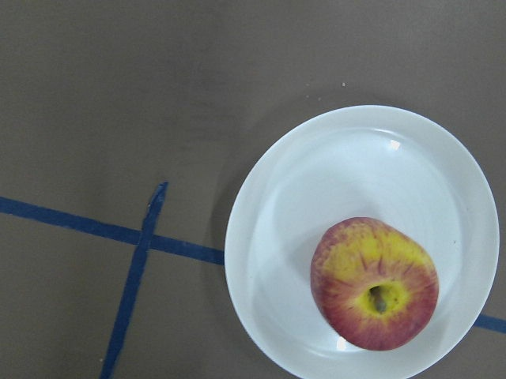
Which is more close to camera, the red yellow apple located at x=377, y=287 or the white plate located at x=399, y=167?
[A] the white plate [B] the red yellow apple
B

